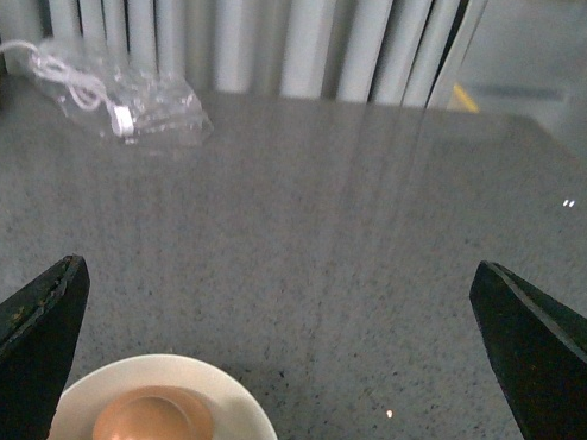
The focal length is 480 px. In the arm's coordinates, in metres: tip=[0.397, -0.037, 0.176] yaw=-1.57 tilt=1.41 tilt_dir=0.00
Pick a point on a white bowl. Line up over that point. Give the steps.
White bowl: at (240, 420)
Going straight down, the gripper lands: below the image
Gap right in the image ~ -0.007 m
Gap up in the image ~ 0.028 m
Image right, in the arm's axes = (cos(yaw), sin(yaw)) = (cos(-1.57), sin(-1.57)) = (0.001, -1.000)
Image up, in the arm's axes = (-sin(yaw), cos(yaw)) = (1.000, 0.001)
Move = gap right * image right + gap up * image up = -0.007 * (0.001, -1.000) + 0.028 * (1.000, 0.001) = (0.028, 0.007) m
New position = tip + move = (0.397, -0.037) + (0.028, 0.007) = (0.425, -0.030) m
Length of the move = sqrt(0.028**2 + 0.007**2) = 0.029 m
Lined up to begin with (within 0.02 m)? 0.029 >= 0.02, so no
